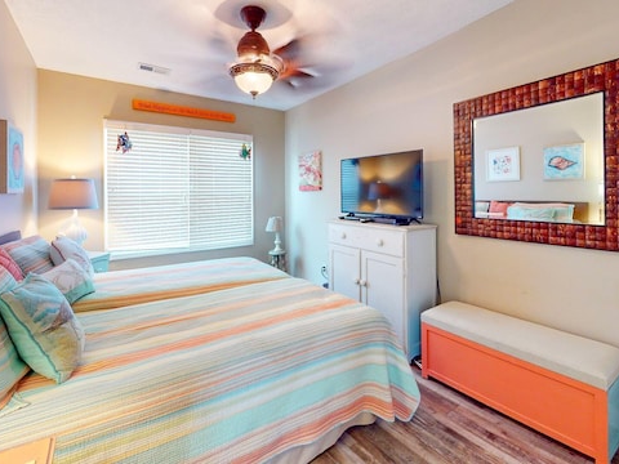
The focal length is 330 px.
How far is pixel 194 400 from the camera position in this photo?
4.13ft

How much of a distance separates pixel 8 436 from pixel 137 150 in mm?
3327

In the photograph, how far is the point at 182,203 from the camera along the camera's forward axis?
404 centimetres

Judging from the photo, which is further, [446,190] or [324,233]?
[324,233]

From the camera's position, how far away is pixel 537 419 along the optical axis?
1898 millimetres

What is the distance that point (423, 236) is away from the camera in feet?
9.05

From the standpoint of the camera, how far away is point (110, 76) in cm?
340

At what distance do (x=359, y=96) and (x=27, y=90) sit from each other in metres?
3.07

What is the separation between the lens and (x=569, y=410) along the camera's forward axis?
178 centimetres

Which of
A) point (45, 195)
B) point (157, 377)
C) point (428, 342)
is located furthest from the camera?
point (45, 195)

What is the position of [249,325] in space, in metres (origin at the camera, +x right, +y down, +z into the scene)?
(-0.31, 0.47, 1.69)

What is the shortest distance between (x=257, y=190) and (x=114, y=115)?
6.21ft

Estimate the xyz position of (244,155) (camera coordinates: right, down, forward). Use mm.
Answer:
(-885, -1030, 4452)

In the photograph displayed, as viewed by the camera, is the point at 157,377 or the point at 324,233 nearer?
the point at 157,377

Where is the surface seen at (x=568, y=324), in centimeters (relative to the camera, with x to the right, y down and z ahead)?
(158, 57, 215)

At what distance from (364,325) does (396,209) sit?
4.65 ft

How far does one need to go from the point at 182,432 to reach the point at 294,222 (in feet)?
11.9

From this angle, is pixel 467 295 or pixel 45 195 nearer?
pixel 467 295

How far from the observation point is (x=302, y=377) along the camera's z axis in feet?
5.09

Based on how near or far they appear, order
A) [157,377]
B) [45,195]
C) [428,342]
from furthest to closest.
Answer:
[45,195], [428,342], [157,377]

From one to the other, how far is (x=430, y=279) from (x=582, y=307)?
969 mm

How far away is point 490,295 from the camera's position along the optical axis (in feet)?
8.31

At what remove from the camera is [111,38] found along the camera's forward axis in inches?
102
